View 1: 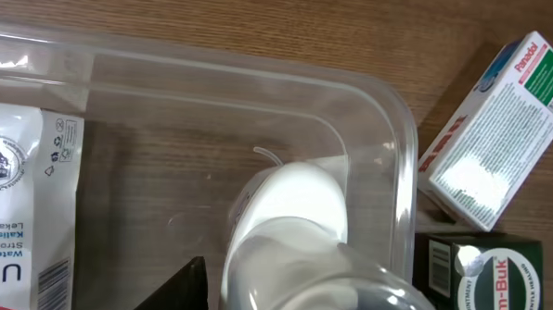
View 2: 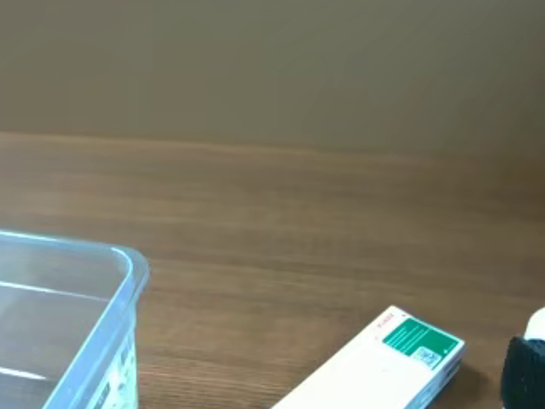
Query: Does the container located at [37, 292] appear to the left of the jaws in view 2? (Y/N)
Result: Y
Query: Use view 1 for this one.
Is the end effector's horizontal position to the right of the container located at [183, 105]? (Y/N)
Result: Y
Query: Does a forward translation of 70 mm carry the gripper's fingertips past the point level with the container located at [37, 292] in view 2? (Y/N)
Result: N
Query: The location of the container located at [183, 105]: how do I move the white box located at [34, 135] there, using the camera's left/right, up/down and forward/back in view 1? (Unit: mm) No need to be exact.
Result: 42 mm right, 22 mm up and 57 mm forward
